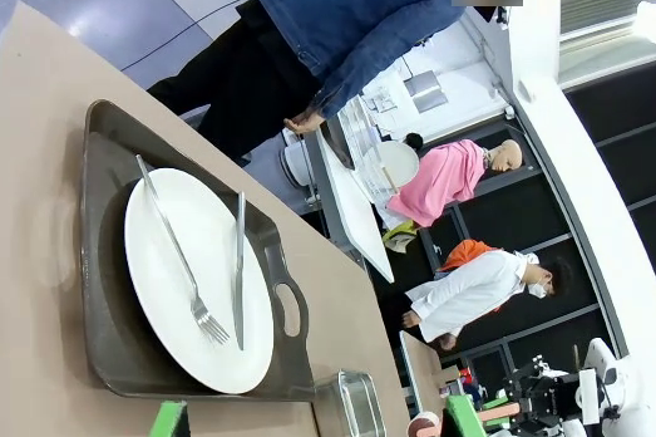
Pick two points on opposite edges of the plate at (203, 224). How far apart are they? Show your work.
Physical size ≈ 24.5 cm
Edges: (150, 176), (248, 389)
Apparent size = √((248 − 150)² + (389 − 176)²) = 234 px
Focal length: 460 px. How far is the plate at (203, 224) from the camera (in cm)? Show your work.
Distance from the camera = focal length × physical size ÷ apparent size = 460 × 24.5 ÷ 234 = 48.2 cm
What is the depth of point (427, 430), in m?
0.625
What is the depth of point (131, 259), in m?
0.367
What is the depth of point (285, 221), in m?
0.845
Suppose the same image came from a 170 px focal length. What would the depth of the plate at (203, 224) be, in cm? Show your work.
Distance from the camera = focal length × physical size ÷ apparent size = 170 × 24.5 ÷ 234 = 17.8 cm
